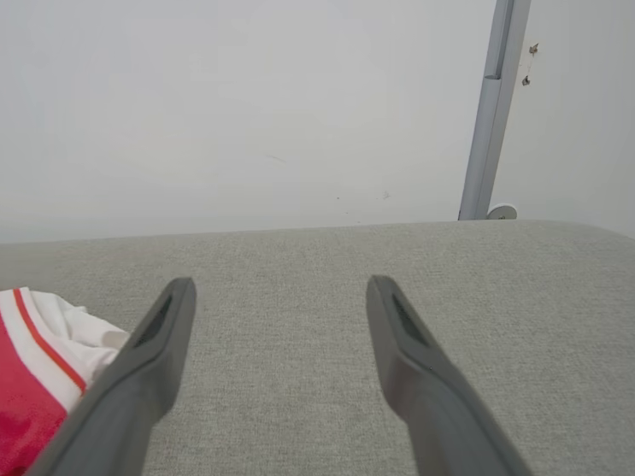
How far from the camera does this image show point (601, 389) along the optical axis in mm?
251

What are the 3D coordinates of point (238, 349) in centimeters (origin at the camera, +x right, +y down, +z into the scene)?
(-5.0, 7.2, 26.5)

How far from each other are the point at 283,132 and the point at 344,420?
395 mm

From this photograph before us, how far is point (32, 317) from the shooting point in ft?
0.679

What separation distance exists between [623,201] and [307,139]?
52.9cm

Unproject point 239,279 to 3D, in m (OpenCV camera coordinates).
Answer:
(-0.063, 0.033, 0.336)

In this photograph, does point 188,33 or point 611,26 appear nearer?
point 188,33

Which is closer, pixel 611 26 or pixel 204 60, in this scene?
pixel 204 60

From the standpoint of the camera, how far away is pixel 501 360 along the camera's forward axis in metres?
0.266

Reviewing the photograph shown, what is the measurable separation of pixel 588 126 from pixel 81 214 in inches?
28.85

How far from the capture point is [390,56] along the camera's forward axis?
509 mm

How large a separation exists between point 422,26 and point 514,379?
0.404 m

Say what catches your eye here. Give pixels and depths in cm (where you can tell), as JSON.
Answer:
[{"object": "narrow pale grey strip", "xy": [498, 63], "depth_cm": 58.3}, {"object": "small round fitting", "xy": [502, 211]}, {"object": "pale wall", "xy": [67, 63], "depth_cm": 47.0}]

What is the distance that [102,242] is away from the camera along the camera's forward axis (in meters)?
0.407

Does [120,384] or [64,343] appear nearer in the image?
[120,384]

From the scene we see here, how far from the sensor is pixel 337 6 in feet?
1.565

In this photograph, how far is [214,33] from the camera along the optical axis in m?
0.475

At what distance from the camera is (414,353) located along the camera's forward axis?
83 millimetres
